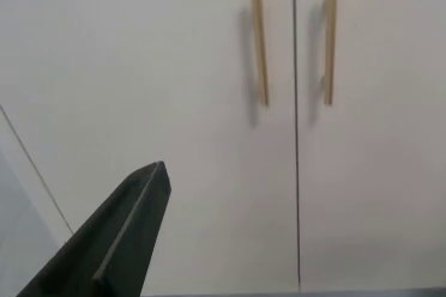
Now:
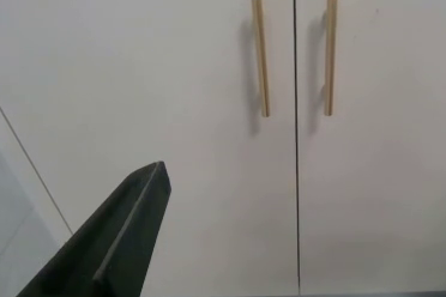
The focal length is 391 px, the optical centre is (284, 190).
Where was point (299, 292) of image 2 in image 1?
[298, 290]
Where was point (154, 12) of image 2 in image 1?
[150, 1]
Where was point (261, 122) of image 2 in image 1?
[261, 117]
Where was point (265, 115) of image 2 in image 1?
[264, 107]
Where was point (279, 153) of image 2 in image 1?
[279, 147]
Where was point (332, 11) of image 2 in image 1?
out of view
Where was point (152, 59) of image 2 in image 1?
[150, 49]
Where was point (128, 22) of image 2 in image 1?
[125, 11]
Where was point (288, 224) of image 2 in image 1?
[288, 219]
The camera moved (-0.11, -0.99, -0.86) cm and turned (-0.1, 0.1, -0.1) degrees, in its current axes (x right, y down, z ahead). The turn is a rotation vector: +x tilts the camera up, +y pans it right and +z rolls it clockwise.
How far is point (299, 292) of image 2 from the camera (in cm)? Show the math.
Match in image 1: (298, 290)
Lens distortion: small
Corrected for the turn = (298, 290) rotated by (0.1, -0.1, 0.1) degrees = (297, 289)
Disparity in y = 289 - 292 = -3 px, too small to triangulate
Estimated depth ≈ 79.6 cm
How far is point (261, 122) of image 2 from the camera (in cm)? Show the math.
Match in image 1: (261, 117)
Lens distortion: small
Corrected for the turn = (261, 117) rotated by (0.1, -0.1, 0.1) degrees = (260, 116)
Disparity in y = 116 - 122 = -6 px, too small to triangulate
Estimated depth ≈ 51.9 cm
